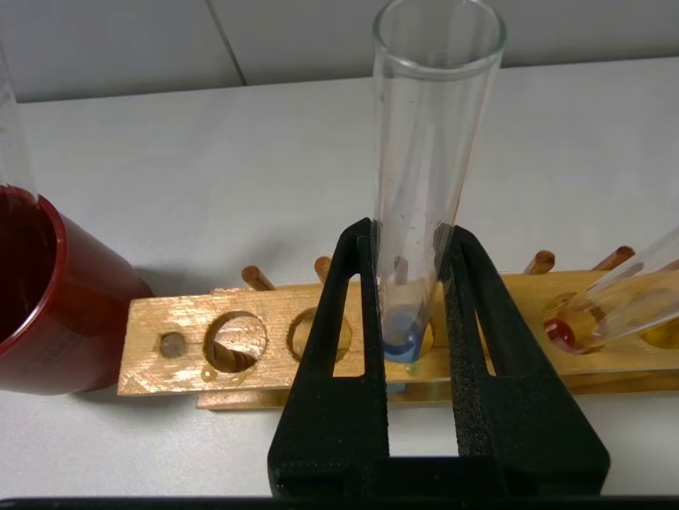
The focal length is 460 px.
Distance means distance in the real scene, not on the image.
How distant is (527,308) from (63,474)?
0.243 meters

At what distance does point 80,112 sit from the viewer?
347 mm

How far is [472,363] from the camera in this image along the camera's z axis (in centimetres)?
8.3

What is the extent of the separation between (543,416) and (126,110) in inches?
13.95

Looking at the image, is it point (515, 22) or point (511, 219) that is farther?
point (515, 22)

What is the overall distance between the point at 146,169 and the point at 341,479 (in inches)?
11.62

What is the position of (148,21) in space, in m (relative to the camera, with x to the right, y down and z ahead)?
(-0.121, -0.149, 0.296)

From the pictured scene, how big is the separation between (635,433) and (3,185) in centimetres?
30.2

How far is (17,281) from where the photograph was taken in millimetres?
245

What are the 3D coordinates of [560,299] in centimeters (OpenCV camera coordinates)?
(7.8, 1.5, 15.5)

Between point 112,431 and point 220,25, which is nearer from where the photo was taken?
point 112,431

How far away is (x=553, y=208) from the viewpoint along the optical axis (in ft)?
0.868

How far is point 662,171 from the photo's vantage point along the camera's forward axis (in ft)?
0.866

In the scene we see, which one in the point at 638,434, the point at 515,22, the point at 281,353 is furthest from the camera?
the point at 515,22

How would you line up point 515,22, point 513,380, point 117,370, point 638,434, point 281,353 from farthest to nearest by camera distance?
point 515,22 → point 117,370 → point 638,434 → point 281,353 → point 513,380

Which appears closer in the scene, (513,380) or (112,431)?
(513,380)

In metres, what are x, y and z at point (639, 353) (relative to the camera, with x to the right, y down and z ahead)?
(0.101, 0.033, 0.146)

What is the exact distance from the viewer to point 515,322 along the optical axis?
0.296ft

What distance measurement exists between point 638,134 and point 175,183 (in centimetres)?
30.2

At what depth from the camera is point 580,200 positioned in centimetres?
26.4

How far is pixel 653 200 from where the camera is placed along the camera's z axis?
25.8 cm

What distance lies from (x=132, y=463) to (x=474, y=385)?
0.222 metres

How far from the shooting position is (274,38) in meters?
0.306
